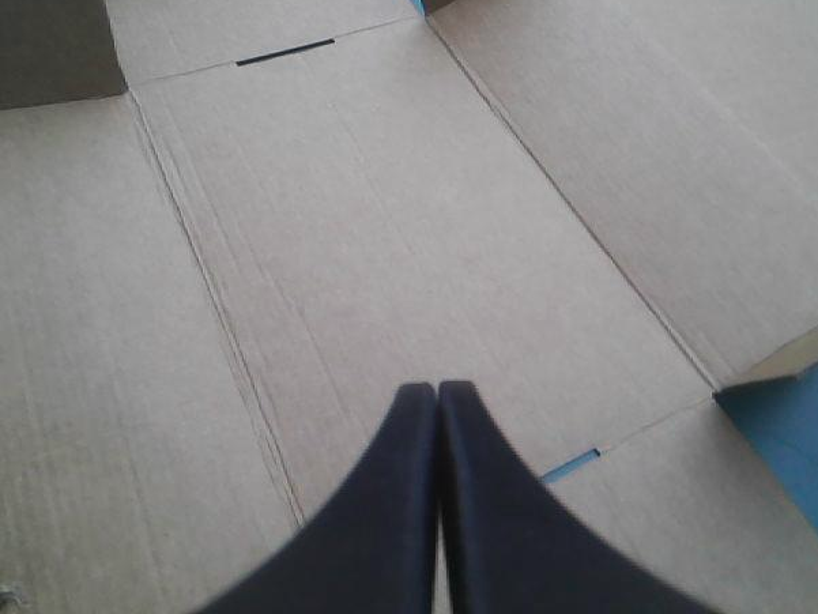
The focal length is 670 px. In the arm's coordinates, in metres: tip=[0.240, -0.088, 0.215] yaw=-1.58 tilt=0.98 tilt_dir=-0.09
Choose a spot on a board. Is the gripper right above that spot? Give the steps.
Board: at (355, 221)
Spot straight below the gripper: (394, 577)
Offset right in the picture ≈ -0.019 m
Offset up in the picture ≈ 0.156 m
Picture right, in the arm's axes = (cos(yaw), sin(yaw)) = (cos(-1.58), sin(-1.58)) = (-0.009, -1.000)
Picture up, in the arm's axes = (-sin(yaw), cos(yaw)) = (1.000, -0.009)
Move = offset right × picture right + offset up × picture up = -0.019 × (-0.009, -1.000) + 0.156 × (1.000, -0.009) = (0.156, 0.018) m
Goal = tip + move = (0.240, -0.088) + (0.156, 0.018) = (0.396, -0.070) m
Distance to move = √(0.156² + 0.018²) = 0.157 m
Lined up (within 0.02 m)? 0.157 ≥ 0.02, so no
